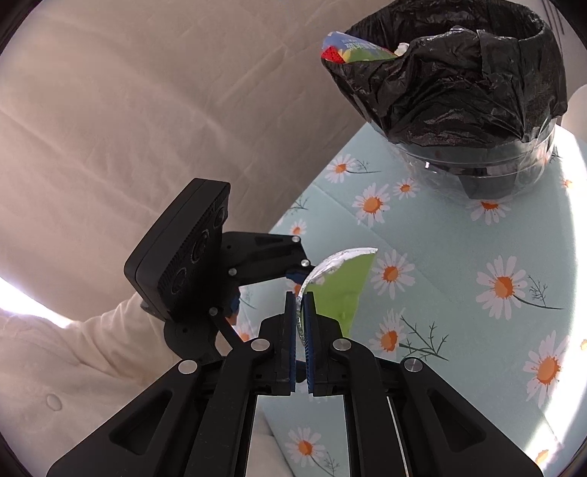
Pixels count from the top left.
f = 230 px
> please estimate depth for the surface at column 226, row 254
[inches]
7.5 inches
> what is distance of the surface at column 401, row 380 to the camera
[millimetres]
61 millimetres
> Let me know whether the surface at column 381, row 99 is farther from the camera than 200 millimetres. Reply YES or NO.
NO
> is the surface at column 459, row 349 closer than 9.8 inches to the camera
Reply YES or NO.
YES
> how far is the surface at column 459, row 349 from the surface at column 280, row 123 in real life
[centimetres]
56.7 centimetres
